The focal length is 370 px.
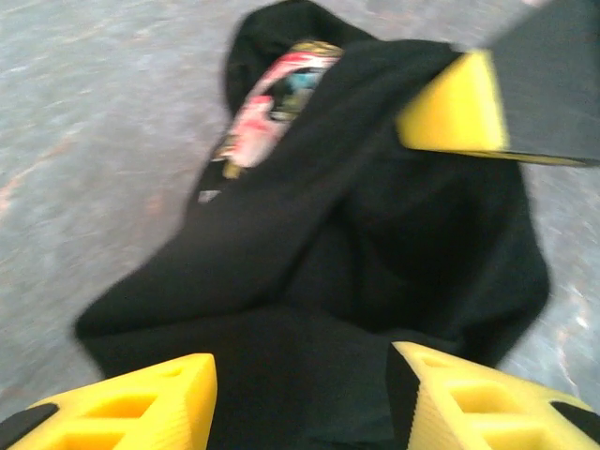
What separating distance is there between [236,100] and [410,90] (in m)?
0.243

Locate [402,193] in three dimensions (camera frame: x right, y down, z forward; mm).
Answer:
(50, -15, 172)

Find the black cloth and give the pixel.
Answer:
(309, 234)

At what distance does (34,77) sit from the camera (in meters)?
0.340

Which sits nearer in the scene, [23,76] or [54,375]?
[54,375]

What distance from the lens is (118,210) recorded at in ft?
0.954

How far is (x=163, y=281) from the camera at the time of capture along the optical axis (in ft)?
0.439

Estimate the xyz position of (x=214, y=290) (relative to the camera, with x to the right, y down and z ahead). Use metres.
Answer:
(-0.030, 0.024, 0.137)

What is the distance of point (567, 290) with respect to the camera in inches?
12.12

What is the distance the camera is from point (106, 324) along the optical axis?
13.6cm

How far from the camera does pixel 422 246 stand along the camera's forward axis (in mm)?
189

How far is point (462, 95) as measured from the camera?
0.419ft

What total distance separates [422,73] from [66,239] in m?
0.268

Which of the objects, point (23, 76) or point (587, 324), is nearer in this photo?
point (587, 324)

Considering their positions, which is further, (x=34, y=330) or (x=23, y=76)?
(x=23, y=76)

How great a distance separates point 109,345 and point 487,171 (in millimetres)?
170

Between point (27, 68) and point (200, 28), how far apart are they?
0.562ft

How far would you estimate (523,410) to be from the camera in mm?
61
